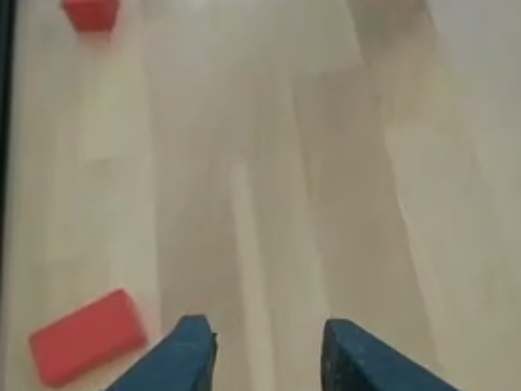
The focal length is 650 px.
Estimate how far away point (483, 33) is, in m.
0.399
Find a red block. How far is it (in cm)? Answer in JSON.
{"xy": [95, 335], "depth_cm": 35.6}
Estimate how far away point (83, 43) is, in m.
0.470
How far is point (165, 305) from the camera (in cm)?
36.9
